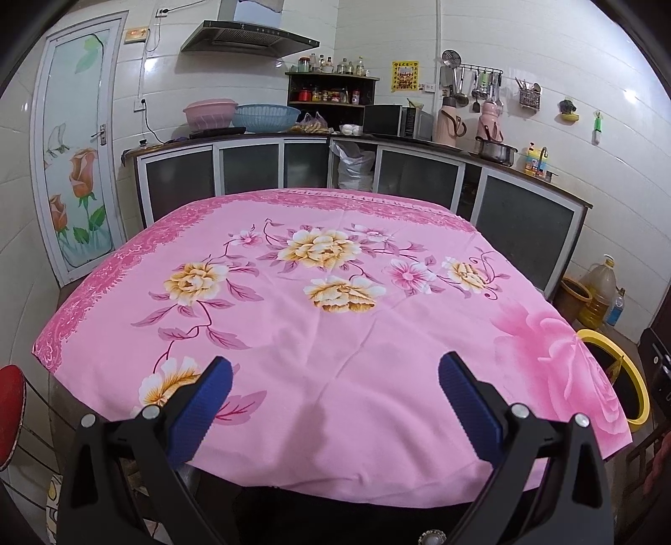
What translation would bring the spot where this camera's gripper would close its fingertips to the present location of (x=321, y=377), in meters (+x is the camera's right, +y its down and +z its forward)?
(-0.011, 0.042, 0.076)

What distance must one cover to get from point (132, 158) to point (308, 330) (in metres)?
1.395

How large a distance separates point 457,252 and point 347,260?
0.773ft

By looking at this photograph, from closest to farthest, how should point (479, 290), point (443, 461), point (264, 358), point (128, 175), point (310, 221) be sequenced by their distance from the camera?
point (443, 461)
point (264, 358)
point (479, 290)
point (310, 221)
point (128, 175)

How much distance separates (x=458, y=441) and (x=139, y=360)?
0.960 ft

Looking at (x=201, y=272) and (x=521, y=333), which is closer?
(x=521, y=333)

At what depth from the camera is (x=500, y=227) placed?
1.199 m

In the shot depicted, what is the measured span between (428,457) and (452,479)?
2.8 cm

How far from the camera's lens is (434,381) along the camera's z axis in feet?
0.683

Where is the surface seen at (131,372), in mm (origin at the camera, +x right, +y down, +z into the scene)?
(-197, 84, 180)

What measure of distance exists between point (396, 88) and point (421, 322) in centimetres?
231.2

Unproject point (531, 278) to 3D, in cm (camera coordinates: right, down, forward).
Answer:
(111.4, -3.7, 115.6)

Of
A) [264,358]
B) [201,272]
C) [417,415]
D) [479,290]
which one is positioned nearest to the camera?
[417,415]

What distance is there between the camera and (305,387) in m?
0.195

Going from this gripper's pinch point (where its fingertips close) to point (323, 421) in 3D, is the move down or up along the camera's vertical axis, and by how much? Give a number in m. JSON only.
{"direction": "down", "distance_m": 0.065}

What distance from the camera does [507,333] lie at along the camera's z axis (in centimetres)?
27.6

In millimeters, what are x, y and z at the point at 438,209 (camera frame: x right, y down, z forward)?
(324, -241, 747)

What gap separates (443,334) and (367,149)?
5.910ft

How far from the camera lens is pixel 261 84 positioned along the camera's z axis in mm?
1638

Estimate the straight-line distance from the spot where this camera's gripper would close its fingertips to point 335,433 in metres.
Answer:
0.079

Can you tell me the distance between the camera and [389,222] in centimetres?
58.2

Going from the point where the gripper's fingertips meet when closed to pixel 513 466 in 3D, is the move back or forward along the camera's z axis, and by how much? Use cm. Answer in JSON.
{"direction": "back", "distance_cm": 8.9}

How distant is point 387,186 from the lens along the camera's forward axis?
164.3 cm

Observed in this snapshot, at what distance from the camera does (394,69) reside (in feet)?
5.345

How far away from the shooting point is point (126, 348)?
0.199m

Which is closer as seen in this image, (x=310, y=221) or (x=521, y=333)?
(x=521, y=333)

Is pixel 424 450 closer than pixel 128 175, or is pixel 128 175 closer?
pixel 424 450
